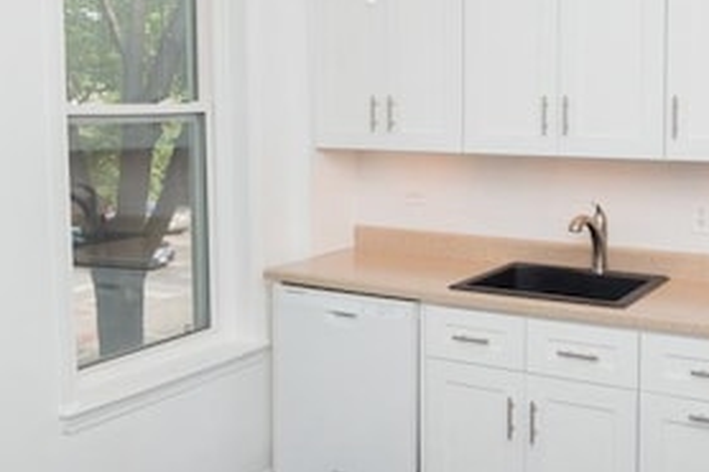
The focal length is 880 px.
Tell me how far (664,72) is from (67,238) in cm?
190

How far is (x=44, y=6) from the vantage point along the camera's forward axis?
2551mm

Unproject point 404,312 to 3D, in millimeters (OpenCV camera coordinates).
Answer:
(175, 249, 2990)

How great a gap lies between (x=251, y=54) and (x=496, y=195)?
1095 mm

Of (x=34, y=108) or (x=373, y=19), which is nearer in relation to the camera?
(x=34, y=108)

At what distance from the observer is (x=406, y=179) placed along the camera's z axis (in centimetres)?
368

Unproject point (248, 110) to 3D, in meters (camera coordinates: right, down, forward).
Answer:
(-0.39, -0.47, 3.30)

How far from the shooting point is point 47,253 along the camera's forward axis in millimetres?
2663

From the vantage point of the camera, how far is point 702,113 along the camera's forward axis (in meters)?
2.63

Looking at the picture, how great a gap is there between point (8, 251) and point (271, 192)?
1088 millimetres

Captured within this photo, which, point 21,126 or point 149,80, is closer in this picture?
point 21,126

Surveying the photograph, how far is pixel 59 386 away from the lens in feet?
8.94

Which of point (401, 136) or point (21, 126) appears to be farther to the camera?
point (401, 136)

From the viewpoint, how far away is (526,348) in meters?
2.76

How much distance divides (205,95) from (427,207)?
3.33 feet

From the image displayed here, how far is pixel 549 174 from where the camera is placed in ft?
10.9

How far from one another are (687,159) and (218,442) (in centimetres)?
190

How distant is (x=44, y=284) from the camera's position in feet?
8.75

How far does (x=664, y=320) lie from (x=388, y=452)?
108 cm

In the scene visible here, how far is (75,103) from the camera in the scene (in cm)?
281

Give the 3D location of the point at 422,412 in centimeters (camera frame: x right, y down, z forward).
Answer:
(23, 58, 301)
